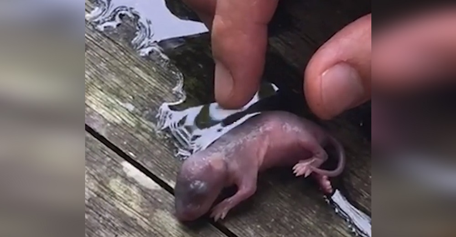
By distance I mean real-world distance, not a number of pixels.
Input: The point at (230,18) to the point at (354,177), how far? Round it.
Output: 2 in
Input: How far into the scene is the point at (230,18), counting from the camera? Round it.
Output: 9 in
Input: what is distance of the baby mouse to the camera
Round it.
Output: 9 in
